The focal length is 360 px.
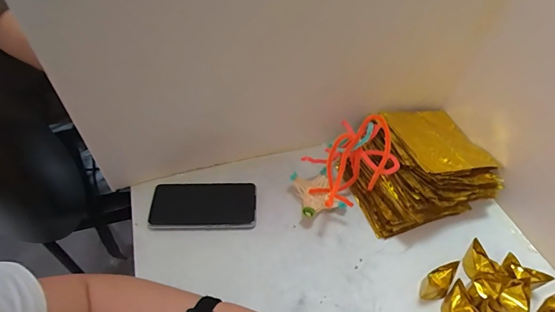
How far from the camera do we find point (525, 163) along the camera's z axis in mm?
604

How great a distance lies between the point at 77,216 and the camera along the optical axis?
881mm

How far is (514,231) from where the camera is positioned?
0.56 metres

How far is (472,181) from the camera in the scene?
528 millimetres

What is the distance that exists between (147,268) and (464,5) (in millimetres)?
556

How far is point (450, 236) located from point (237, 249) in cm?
31.3

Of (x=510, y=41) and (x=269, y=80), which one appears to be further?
(x=510, y=41)

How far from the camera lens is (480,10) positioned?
0.48 m

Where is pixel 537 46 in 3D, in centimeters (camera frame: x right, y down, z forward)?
(38.0, -16.0, 52.2)

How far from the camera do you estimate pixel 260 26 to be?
12.75 inches

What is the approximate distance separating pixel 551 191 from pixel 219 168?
556mm

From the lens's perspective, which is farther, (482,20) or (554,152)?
(554,152)

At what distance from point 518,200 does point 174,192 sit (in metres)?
0.58

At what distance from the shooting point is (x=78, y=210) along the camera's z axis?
2.878 ft

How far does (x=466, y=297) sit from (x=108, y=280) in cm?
44.4

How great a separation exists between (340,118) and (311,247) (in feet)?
0.69

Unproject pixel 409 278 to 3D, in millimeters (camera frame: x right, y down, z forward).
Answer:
(182, 168, 492)

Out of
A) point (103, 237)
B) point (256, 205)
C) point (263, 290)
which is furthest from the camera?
point (103, 237)

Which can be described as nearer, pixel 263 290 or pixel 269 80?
pixel 269 80

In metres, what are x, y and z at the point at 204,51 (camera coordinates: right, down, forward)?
(-0.064, -0.092, 0.315)

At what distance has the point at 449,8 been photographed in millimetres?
457

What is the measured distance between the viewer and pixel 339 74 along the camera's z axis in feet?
1.55

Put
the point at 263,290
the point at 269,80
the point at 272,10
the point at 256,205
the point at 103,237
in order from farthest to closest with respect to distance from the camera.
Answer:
1. the point at 103,237
2. the point at 256,205
3. the point at 263,290
4. the point at 269,80
5. the point at 272,10
